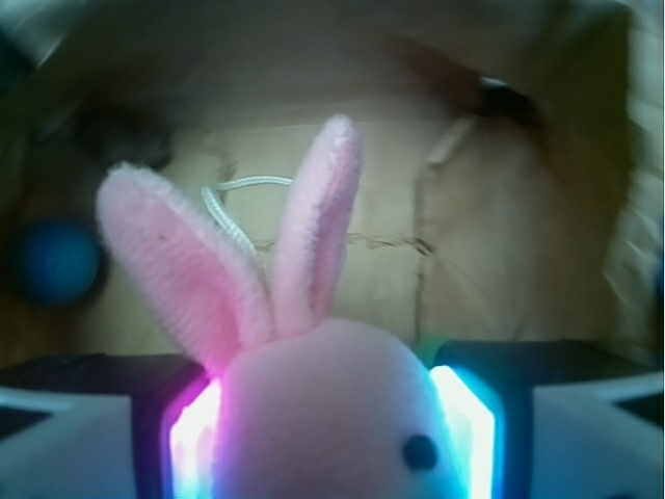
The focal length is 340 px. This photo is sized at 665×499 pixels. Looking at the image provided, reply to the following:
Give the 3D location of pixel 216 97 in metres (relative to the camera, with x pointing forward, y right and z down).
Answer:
(0.172, -0.051, -0.080)

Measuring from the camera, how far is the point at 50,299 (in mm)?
148

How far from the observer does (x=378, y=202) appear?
182mm

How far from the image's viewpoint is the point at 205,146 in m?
0.18

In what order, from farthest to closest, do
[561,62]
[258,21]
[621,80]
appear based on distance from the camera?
[258,21] → [561,62] → [621,80]

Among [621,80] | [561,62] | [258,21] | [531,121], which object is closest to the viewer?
[621,80]

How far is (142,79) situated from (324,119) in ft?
0.30

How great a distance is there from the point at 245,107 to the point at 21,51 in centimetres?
10.6

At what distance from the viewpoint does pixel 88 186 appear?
0.17 m

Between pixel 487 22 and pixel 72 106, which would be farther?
pixel 72 106

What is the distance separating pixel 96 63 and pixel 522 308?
0.23 m

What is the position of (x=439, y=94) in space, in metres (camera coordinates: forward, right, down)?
(0.181, 0.066, -0.087)

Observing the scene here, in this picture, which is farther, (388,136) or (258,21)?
(388,136)

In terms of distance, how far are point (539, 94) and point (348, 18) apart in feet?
0.27

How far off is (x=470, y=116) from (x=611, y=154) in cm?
9.2

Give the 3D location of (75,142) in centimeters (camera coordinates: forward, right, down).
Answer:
(15.2, -11.2, -5.2)

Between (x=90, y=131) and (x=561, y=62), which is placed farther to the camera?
(x=90, y=131)

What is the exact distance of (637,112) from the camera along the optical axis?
8.3 cm

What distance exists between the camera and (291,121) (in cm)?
18.2

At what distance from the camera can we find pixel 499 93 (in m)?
0.17

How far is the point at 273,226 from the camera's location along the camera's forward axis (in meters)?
0.18

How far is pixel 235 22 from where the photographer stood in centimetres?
13.2

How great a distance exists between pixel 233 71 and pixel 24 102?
3.51 inches
